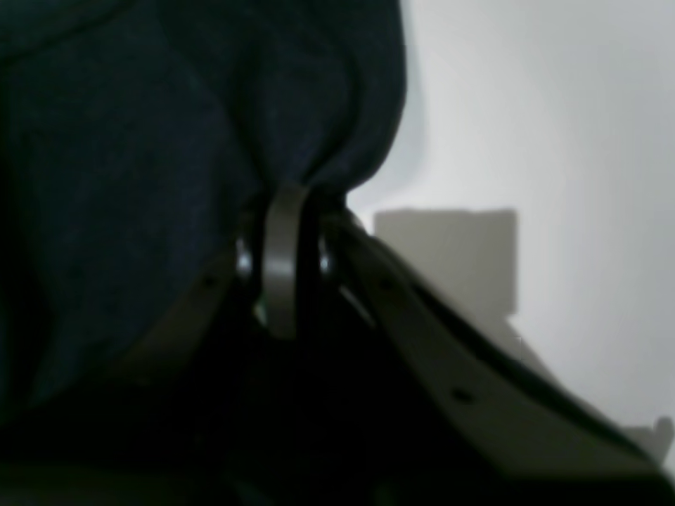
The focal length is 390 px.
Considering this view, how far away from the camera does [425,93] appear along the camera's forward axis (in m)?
0.112

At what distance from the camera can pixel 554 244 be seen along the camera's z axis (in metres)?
0.112

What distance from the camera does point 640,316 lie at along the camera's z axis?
112mm

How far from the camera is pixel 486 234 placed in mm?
112

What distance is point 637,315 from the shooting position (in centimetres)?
11.2

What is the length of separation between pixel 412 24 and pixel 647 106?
6.7 cm

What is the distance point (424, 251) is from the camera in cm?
11.2

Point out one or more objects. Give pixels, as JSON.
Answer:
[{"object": "shirt", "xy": [56, 176]}]

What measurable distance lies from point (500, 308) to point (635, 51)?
79mm

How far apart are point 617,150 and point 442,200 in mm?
48

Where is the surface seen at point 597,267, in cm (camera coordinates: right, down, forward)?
(7.0, 0.4, 11.2)

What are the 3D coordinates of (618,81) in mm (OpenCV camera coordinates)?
(76, -47, 113)

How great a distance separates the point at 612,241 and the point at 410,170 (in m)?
0.057

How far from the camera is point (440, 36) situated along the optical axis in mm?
112

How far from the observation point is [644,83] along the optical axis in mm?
113
